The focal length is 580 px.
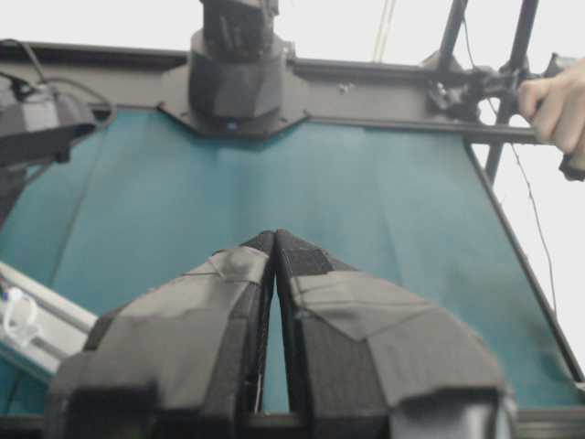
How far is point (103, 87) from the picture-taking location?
0.824m

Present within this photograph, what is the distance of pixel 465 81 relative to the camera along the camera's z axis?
924mm

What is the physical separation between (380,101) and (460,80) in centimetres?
15.4

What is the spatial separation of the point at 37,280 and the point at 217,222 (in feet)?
0.596

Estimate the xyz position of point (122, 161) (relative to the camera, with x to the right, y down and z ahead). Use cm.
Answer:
(-18.8, -6.3, 68.1)

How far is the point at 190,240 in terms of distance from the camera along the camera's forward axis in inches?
22.89

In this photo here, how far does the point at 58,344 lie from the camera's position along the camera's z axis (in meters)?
0.444

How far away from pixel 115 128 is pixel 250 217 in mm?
241

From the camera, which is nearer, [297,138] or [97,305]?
[97,305]

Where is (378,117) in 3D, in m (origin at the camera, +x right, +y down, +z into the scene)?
(0.137, -0.140, 0.829)

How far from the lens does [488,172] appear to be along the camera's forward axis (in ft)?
2.449

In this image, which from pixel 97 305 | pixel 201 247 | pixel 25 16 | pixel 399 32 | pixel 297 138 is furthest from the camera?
pixel 399 32

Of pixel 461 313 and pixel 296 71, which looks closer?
pixel 461 313

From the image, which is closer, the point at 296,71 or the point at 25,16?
the point at 296,71

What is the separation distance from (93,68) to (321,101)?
344 millimetres

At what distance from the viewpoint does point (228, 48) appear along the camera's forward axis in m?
0.744

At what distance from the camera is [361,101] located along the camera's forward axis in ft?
2.840

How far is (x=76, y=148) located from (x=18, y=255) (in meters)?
0.189

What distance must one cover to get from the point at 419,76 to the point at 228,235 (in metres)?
0.517

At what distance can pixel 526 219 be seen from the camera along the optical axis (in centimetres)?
67.4

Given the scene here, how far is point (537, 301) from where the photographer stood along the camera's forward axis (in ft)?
1.859

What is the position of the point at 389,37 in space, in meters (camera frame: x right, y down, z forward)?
(0.253, -0.419, 1.372)

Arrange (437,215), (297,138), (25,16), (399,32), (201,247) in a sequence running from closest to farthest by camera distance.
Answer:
(201,247), (437,215), (297,138), (25,16), (399,32)
